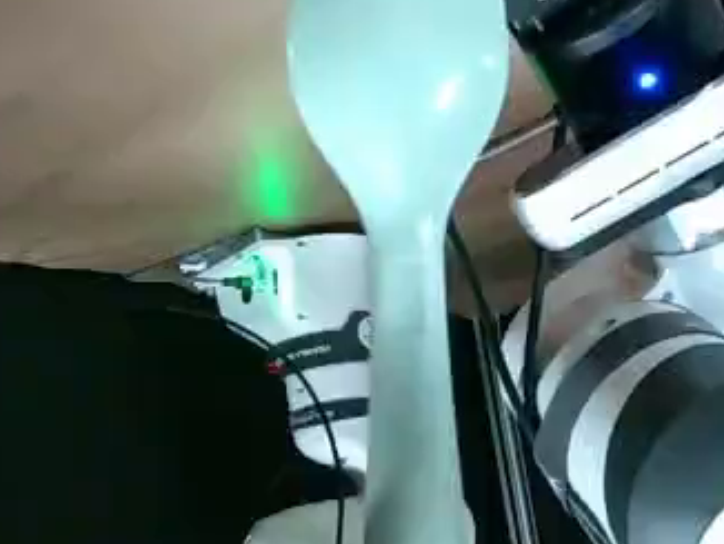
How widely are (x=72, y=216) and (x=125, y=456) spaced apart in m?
0.257

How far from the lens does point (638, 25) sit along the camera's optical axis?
0.287 m

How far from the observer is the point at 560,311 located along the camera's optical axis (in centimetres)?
41.7

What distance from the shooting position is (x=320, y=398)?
2.937ft

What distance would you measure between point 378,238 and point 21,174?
1.990 ft

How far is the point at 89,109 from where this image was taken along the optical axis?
2.028ft

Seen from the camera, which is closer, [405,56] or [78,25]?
[405,56]

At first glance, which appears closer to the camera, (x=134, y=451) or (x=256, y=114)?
(x=256, y=114)

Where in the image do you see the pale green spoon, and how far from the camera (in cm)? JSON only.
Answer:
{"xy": [400, 140], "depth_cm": 15.8}

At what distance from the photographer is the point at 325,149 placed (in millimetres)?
167

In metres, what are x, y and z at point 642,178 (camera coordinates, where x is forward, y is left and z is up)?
(0.295, -0.098, 0.033)

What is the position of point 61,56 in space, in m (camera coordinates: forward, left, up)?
(0.549, 0.176, 0.126)

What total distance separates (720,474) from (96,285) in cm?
77.4

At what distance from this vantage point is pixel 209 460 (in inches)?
37.95

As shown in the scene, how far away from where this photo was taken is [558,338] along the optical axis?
39.8 centimetres

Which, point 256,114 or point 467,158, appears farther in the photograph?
point 256,114

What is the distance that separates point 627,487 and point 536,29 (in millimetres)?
171

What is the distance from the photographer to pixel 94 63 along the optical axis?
55.9cm
